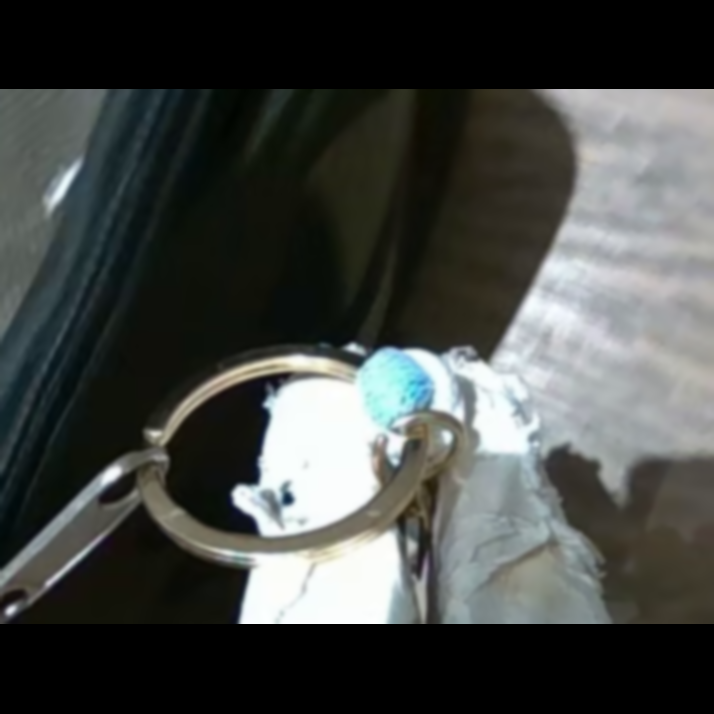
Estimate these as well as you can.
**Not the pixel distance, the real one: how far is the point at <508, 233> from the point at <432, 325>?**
37 mm

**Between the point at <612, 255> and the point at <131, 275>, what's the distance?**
203 mm

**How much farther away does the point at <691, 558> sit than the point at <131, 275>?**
156 mm

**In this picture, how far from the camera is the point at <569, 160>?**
293 mm

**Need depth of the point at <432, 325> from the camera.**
291 mm

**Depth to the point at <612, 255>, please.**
287 mm

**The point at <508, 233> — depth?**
292 mm

